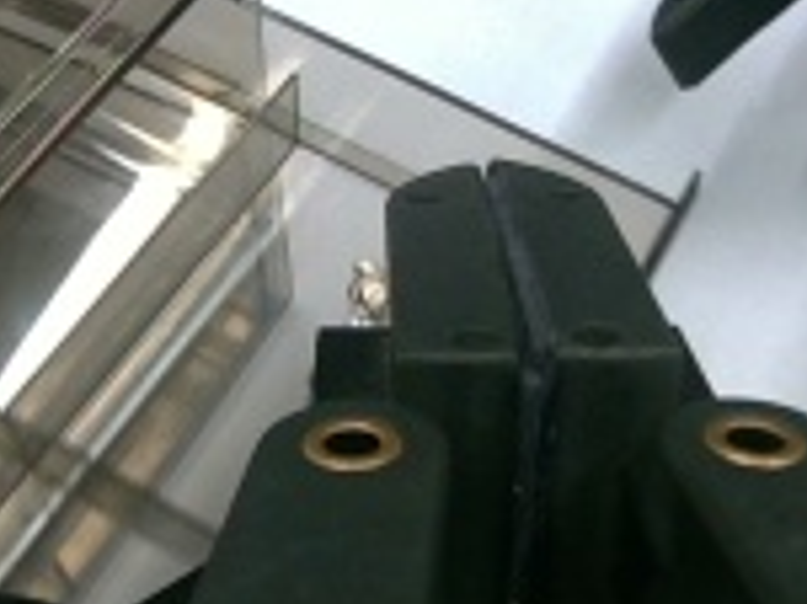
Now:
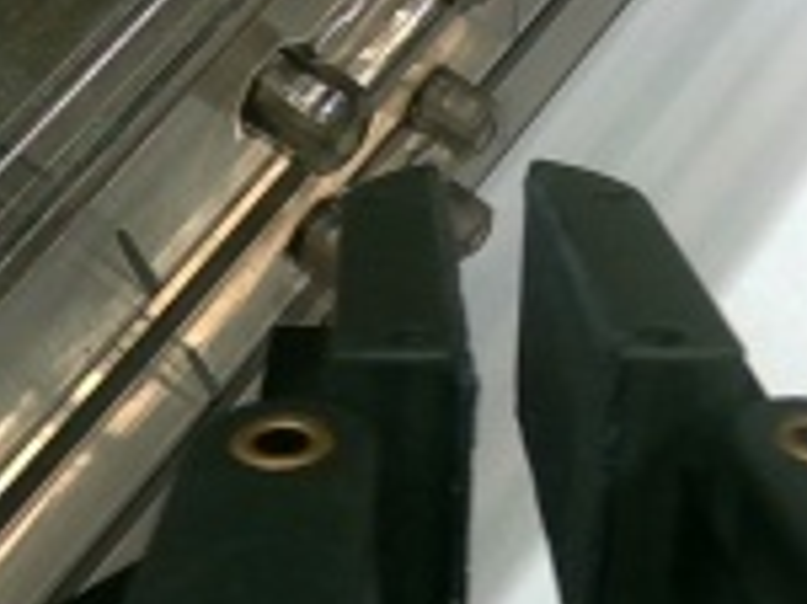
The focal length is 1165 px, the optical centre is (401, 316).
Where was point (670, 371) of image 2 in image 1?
on the gripper
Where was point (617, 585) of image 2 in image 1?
on the gripper
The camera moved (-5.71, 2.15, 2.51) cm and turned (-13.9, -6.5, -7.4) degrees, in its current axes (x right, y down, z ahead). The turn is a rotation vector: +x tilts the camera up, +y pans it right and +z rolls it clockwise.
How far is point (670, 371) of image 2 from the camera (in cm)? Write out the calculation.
Match in image 1: it moves with the camera, so can't triangulate
Estimated depth: about 8.2 cm
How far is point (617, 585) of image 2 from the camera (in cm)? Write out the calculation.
Match in image 1: it moves with the camera, so can't triangulate
Estimated depth: about 8.6 cm
